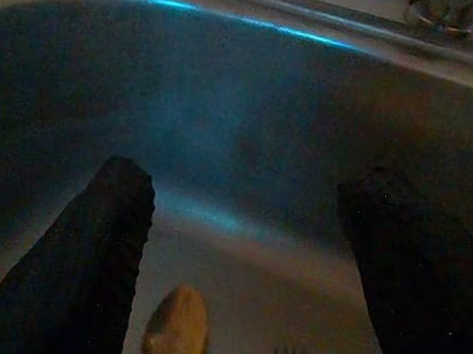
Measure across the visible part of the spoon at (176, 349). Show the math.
Real size ≈ 4.2 cm
Opposite edges: (140, 347), (206, 352)
Size in the image = √((206 − 140)² + (352 − 347)²) = 66 px
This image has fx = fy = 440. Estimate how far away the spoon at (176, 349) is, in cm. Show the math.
Depth = focal length × real size / size in the image = 440 × 4.2 / 66 = 28.0 cm
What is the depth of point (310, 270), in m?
0.326
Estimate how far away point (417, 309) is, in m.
0.071
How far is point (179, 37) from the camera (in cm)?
27.3
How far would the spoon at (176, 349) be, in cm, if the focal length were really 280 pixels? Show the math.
Depth = focal length × real size / size in the image = 280 × 4.2 / 66 = 17.8 cm
